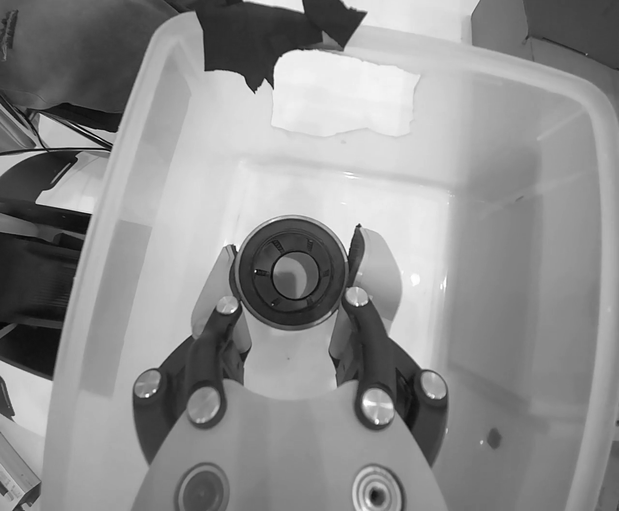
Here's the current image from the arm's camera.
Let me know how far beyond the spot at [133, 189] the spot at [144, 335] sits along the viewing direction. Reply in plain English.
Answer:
Behind the spot at [133, 189], at a greater camera distance, sits the spot at [144, 335], by 78 mm.
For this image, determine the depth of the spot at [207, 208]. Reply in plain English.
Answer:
The spot at [207, 208] lies at roughly 179 mm from the camera.
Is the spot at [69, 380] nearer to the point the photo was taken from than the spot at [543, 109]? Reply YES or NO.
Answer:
YES
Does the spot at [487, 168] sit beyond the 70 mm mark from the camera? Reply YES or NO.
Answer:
YES
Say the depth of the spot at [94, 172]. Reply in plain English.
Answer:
The distance between the lens and the spot at [94, 172] is 435 mm.
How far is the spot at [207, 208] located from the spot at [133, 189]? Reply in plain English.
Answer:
The actual distance between the spot at [207, 208] and the spot at [133, 189] is close to 92 mm.
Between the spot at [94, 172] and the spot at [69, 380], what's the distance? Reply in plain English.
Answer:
A straight line from the spot at [94, 172] to the spot at [69, 380] would be 526 mm long.
